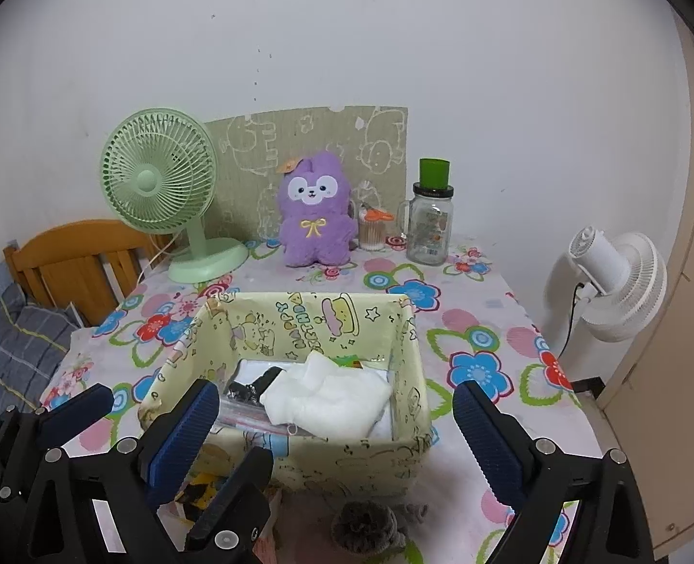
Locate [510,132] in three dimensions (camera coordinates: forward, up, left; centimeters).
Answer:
(51.8, 33.0, -35.8)

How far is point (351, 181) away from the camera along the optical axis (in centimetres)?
59.1

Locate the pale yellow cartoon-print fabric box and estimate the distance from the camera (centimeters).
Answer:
(352, 457), 14.6 centimeters

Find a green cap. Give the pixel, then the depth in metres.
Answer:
(435, 174), 0.449 metres

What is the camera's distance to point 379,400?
224mm

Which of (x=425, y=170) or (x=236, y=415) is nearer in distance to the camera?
(x=236, y=415)

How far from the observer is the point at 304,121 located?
1.735 feet

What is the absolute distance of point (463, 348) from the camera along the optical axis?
34.1cm

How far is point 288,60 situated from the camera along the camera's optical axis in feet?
1.504

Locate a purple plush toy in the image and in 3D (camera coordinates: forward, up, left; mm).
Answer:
(316, 211), at (503, 123, 52)

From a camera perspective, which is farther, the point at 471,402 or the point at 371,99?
the point at 371,99

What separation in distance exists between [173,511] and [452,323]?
38.9 cm

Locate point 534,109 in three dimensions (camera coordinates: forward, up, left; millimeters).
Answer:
(482, 390, -419)

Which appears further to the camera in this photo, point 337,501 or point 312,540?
point 337,501

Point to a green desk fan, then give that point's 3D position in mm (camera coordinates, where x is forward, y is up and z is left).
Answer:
(164, 182), at (363, 153, 268)

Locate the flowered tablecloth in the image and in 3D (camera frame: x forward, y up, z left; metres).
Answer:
[482, 302], at (0.422, -0.030, -0.209)

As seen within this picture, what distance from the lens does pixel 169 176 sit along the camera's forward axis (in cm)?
36.3

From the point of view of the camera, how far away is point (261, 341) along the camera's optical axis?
0.973 feet

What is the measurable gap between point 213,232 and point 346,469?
0.626 metres

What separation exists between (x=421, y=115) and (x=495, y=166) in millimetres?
198

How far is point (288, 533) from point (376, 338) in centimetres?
19.7

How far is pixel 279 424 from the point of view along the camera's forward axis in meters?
0.203

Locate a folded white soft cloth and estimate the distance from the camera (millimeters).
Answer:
(333,399), 216 millimeters
